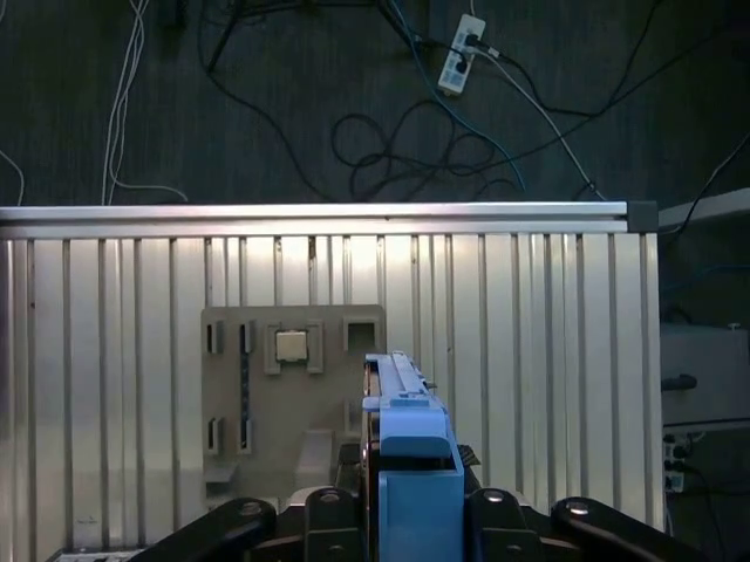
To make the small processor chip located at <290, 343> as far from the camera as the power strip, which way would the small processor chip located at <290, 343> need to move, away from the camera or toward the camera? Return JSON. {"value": "away from the camera"}
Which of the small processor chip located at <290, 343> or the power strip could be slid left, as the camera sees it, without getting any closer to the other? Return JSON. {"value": "the small processor chip"}
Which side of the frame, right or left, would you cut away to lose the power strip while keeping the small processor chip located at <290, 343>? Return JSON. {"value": "right"}
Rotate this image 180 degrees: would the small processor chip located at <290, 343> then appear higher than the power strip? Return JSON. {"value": "yes"}
